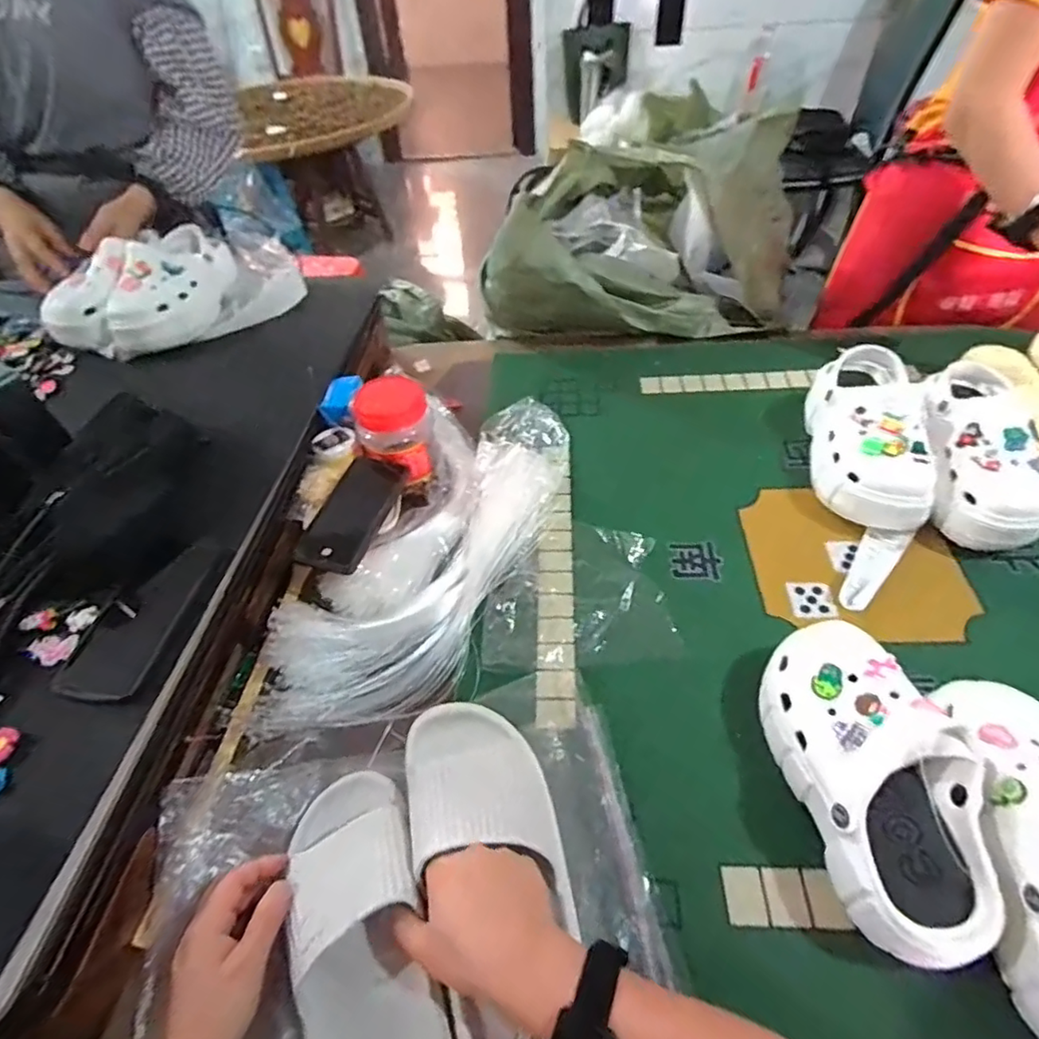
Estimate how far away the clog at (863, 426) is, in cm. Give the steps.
Opposite edges: (862, 344), (880, 531)
True size ≈ 22.3 cm
Apparent size = sqrt((880 - 862)^2 + (531 - 344)^2) = 188 px
Focal length ≈ 590 px
Distance from the camera = focal length * true size / apparent size = 590 * 22.3 / 188 = 70.0 cm
